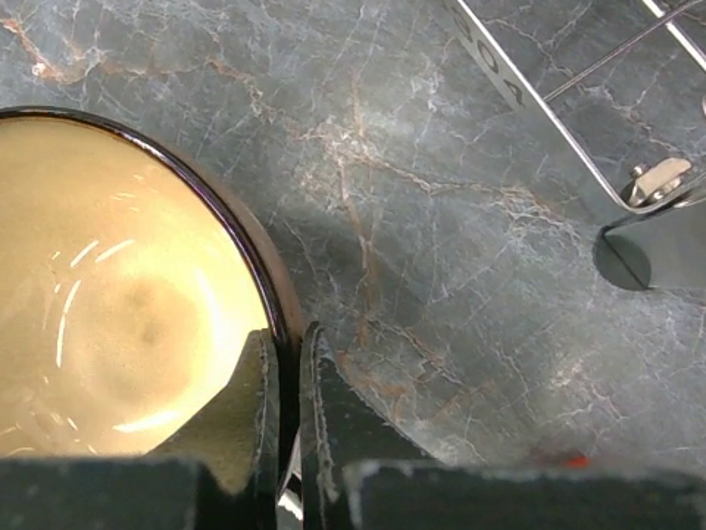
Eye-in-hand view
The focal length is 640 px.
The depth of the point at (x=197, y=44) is 0.236 metres.
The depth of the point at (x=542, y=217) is 0.206 metres.
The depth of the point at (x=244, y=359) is 0.118 metres.
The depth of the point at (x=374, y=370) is 0.218 metres.
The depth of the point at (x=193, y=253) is 0.184 metres.
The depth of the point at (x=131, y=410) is 0.194 metres.
